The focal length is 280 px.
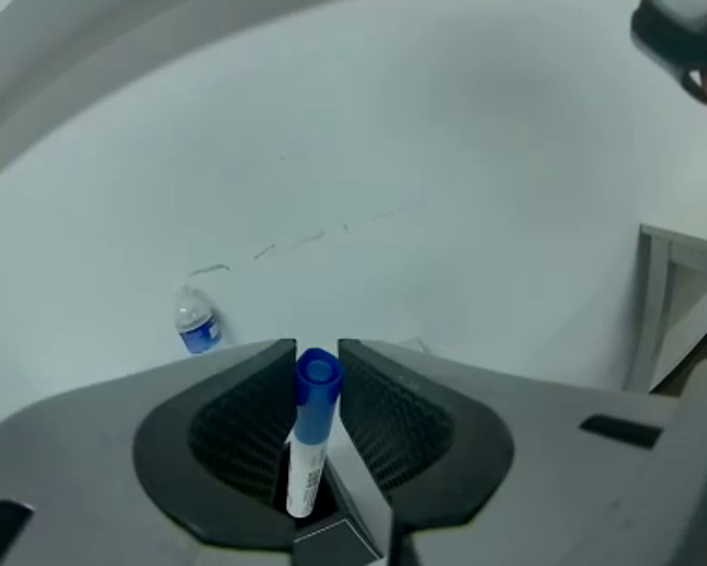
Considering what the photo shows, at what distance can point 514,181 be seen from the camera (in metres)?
0.393

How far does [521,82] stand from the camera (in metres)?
0.331

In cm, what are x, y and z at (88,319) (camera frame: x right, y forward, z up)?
(-48.8, 40.4, -10.0)

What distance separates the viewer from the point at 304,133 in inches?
12.89

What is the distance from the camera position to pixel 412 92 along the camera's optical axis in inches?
12.65

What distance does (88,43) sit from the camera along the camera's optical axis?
0.207 metres

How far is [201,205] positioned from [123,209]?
13.6 cm

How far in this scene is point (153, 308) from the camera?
408mm

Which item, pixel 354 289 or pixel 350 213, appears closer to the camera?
pixel 350 213

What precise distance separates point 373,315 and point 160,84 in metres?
0.471

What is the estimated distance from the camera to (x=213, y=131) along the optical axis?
308 millimetres

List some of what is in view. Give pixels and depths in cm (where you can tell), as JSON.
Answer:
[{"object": "blue cap", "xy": [306, 436]}, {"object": "bottle", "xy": [196, 323], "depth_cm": 37.8}]

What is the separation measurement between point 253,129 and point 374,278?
0.276 metres

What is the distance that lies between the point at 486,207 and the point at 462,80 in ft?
0.620

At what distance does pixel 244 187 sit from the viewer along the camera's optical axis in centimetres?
34.8

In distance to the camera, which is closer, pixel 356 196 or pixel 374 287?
pixel 356 196

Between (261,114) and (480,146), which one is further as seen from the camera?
(480,146)

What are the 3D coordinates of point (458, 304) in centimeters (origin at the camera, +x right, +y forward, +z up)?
(17.0, 46.2, -3.8)
